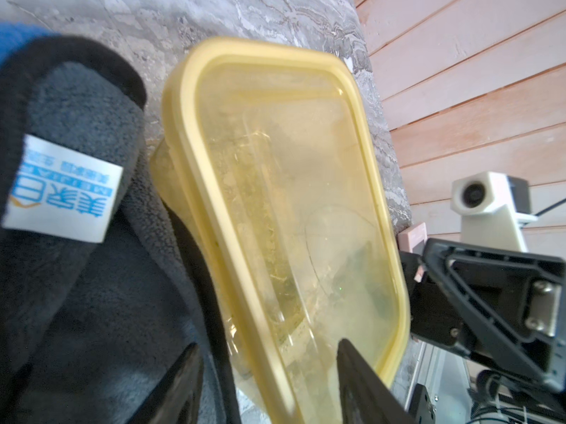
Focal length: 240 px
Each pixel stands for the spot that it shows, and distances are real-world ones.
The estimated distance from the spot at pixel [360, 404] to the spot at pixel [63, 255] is eleven centimetres.
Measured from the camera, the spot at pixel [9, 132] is six centimetres away.
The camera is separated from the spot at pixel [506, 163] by thirty-seven centimetres.
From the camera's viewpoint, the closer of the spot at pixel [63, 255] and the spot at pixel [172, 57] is the spot at pixel [63, 255].
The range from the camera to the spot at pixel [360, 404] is seven centimetres.
